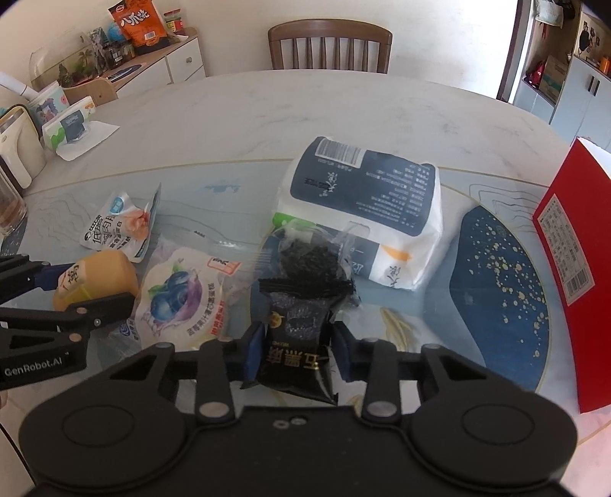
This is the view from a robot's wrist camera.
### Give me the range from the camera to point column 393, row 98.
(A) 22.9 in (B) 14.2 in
(B) 14.2 in

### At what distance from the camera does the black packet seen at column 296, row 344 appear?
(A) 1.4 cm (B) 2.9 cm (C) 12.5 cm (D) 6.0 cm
(C) 12.5 cm

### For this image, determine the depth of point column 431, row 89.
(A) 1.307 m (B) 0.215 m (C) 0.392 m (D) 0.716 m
(C) 0.392 m

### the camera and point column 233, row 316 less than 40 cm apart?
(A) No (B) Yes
(B) Yes

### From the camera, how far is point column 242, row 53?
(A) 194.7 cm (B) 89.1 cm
(B) 89.1 cm

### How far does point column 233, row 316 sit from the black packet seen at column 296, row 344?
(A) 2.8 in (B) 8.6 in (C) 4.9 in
(A) 2.8 in

